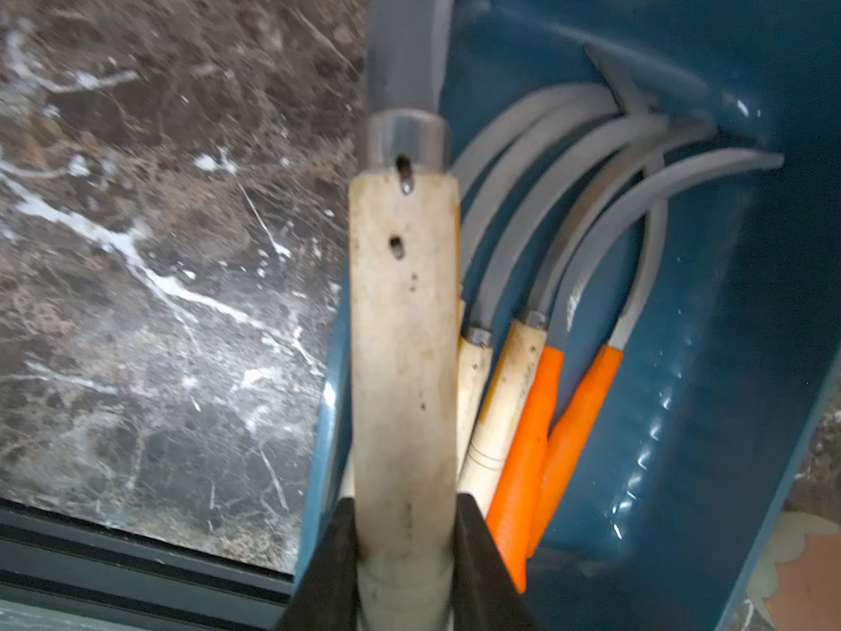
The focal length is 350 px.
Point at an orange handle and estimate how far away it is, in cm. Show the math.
Location: (574, 426)
Edge pixels: (533, 520), (608, 346)
Apparent span = sqrt((608 - 533)**2 + (520 - 346)**2) = 189 px
Physical span ~ 11.6 cm
Depth = focal length * physical span / apparent span = 350 * 11.6 / 189 = 21.5 cm
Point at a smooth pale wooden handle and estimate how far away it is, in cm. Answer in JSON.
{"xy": [403, 229], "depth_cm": 6.0}
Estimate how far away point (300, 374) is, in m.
0.220
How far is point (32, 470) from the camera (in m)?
0.210
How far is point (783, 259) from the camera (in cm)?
20.4
